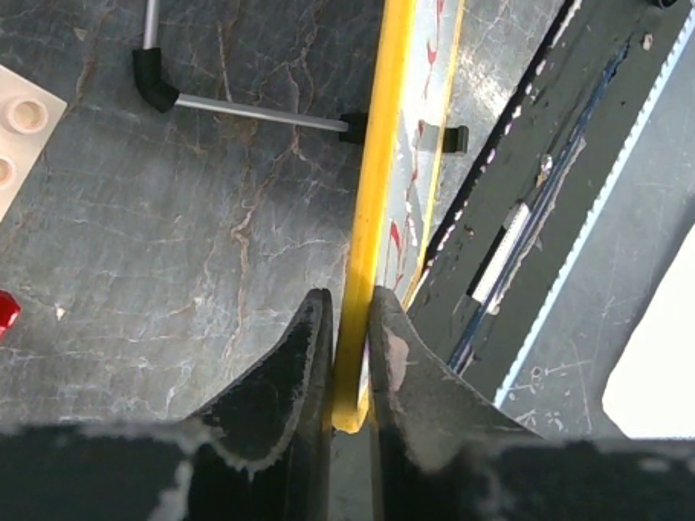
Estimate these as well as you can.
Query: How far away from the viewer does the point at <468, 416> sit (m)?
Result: 0.081 m
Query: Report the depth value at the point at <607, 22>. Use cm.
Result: 42.8 cm
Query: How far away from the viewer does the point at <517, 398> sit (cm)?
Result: 46.3 cm
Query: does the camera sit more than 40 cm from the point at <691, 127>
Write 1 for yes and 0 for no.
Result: 1
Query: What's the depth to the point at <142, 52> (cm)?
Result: 25.0 cm
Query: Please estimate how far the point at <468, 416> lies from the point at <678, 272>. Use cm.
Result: 56.0 cm
